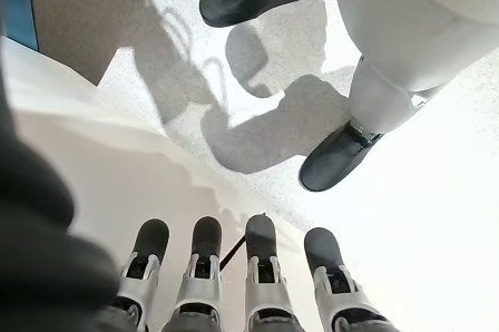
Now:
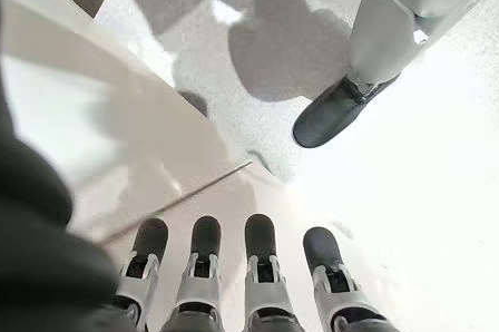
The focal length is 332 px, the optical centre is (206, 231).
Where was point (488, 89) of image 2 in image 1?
[491, 123]
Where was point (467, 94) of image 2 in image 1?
[470, 129]
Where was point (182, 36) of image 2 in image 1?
[183, 97]
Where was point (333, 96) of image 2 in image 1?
[338, 141]
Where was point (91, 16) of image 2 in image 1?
[94, 83]
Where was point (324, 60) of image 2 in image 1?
[324, 109]
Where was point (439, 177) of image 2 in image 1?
[456, 212]
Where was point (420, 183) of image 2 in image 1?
[437, 219]
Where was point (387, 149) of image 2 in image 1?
[398, 188]
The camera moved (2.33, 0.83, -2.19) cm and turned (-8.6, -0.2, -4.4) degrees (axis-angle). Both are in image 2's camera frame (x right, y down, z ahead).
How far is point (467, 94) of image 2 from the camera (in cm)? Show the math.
Same point in image 1: (470, 129)
Lens distortion: small
With the camera's turn undone = (470, 129) rotated by (8.6, 0.2, 4.4) degrees = (496, 94)
Disparity in x = 496 - 467 = 29 px
Pixels from centre = 496 - 206 = 290 px
Depth = (focal length · move right - pixels from centre · move ahead) / disparity = (332 · 2.33 - 290 · (-2.19)) / 29 = (773.56 - (-635.1)) / 29 = 1408.66 / 29 = 48.6 cm
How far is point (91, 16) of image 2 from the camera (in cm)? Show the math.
Same point in image 1: (94, 83)
Lens distortion: small
With the camera's turn undone = (94, 83) rotated by (8.6, 0.2, 4.4) degrees = (100, 10)
Disparity in x = 100 - 91 = 9 px, too small to triangulate
Depth by eye ≈ 59.4 cm
